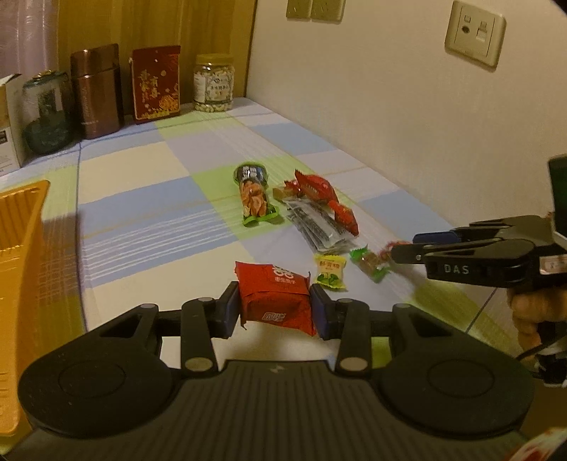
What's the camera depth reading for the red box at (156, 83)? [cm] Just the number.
45.8
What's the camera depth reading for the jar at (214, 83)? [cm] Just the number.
53.0
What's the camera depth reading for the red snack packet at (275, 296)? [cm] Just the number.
13.4
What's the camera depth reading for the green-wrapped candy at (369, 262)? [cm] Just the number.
25.5
